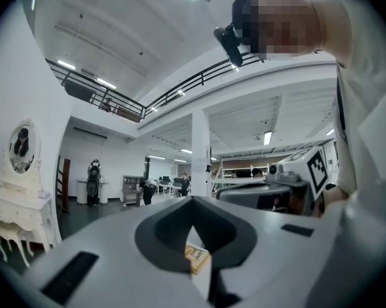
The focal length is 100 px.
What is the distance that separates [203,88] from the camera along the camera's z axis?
5.337 feet

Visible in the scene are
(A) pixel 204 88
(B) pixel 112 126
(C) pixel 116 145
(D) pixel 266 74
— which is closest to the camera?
(D) pixel 266 74

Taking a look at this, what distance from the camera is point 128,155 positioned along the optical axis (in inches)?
152.27

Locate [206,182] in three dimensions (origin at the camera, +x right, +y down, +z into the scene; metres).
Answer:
(0.193, 0.404, 1.395)

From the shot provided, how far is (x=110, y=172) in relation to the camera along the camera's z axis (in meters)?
3.12

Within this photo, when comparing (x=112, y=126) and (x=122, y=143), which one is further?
(x=122, y=143)

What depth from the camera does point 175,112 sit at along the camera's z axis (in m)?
2.06

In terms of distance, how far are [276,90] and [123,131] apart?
12.148 ft

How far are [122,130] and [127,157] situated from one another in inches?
62.41

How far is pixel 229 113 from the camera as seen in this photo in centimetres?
210.4

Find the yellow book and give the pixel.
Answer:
(197, 257)

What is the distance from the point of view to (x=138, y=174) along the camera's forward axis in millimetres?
4142

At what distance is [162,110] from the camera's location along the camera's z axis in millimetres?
2214

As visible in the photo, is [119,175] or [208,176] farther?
[119,175]

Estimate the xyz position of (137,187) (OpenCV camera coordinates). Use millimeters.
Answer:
(-2355, 1471, 3932)

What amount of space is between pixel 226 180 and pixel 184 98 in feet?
5.66

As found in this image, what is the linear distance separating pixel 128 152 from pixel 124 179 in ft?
3.67

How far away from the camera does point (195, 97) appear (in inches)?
68.65
